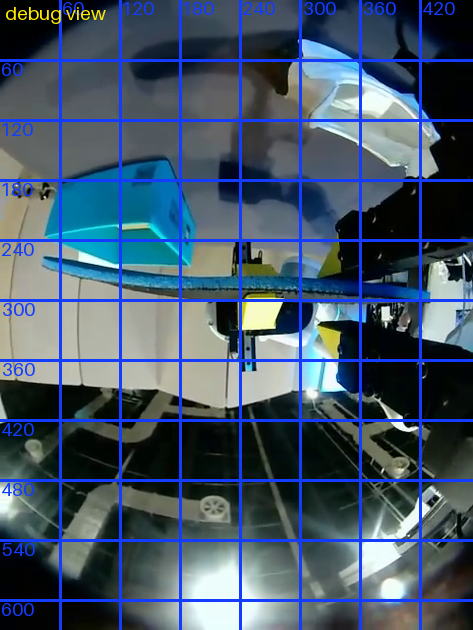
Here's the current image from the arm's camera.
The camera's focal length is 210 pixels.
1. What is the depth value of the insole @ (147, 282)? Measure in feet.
approximately 0.3 feet
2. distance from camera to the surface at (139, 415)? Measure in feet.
approximately 13.4 feet
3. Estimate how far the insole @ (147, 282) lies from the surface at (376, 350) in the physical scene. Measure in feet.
approximately 0.3 feet
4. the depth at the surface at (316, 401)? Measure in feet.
approximately 17.7 feet
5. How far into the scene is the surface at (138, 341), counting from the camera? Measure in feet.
approximately 5.7 feet
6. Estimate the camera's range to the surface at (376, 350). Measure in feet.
approximately 0.2 feet
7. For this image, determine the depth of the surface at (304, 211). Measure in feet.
approximately 1.7 feet
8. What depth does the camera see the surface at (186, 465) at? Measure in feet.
approximately 10.0 feet
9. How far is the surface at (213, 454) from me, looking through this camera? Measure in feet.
approximately 11.4 feet
